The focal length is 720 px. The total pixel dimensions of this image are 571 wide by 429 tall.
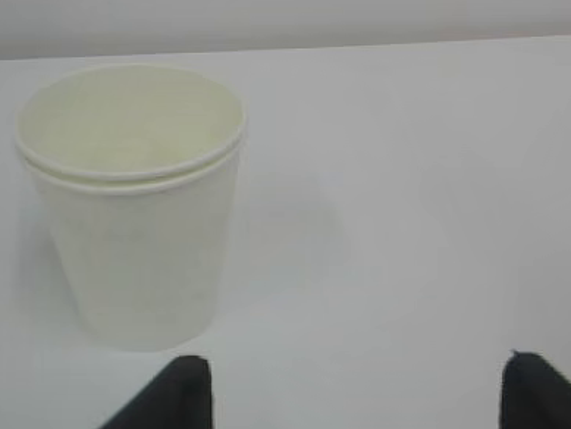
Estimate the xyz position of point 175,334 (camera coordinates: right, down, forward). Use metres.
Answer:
(-0.040, 0.043, 0.265)

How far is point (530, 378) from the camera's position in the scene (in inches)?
4.10

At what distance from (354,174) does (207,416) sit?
25.6 cm

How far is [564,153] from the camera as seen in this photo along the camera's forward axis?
0.384 meters

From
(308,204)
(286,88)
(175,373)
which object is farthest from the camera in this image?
(286,88)

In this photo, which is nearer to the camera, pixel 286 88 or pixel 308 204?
pixel 308 204

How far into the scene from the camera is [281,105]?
41.3cm

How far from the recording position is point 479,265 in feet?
1.017

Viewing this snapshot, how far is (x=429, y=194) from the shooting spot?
1.149 ft

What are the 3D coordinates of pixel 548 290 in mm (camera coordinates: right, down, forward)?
(111, 32, 299)

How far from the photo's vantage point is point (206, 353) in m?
0.267

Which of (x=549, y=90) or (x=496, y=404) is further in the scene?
(x=549, y=90)

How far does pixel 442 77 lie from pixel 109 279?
0.282 meters

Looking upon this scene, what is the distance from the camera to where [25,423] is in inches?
9.50

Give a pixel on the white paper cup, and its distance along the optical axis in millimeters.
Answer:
(140, 215), 222 millimeters

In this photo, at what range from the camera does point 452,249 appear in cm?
31.8

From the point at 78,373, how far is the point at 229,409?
0.179ft

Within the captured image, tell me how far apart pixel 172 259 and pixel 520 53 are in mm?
336
